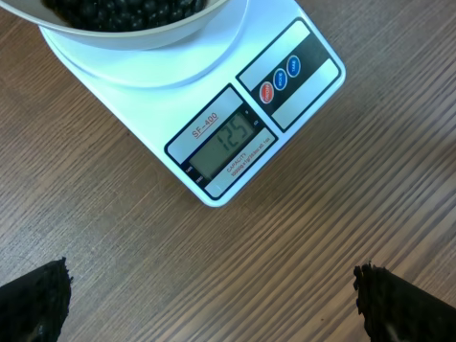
How far into the scene is the scale, counting from the camera? The scale is at a depth of 221 millimeters.
Tell me how wide the display at column 223, row 145 is. The breadth of the display at column 223, row 145 is about 20 millimeters.
Check the length of the display at column 223, row 145. Based on the photo, the length of the display at column 223, row 145 is estimated at 50 millimeters.
